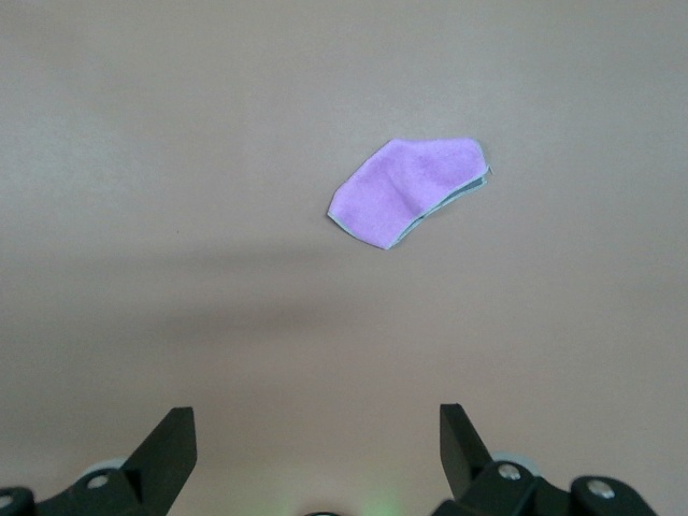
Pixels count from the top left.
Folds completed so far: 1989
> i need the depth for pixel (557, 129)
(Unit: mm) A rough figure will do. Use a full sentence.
In camera coordinates, pixel (557, 129) has a depth of 599 mm.
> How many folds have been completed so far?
1989 folds have been completed so far.
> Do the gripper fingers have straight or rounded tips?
The black gripper fingers have straight, angular tips.
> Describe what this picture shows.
A folded purple cloth with blue-green edging lies on a plain greyish-beige surface, with two black gripper fingers at the bottom of the view.
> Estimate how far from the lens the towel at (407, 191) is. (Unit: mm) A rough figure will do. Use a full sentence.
The camera sees the towel at (407, 191) at a depth of 604 mm.
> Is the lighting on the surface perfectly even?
No, there are soft darker shadows and some brighter patches on the surface.
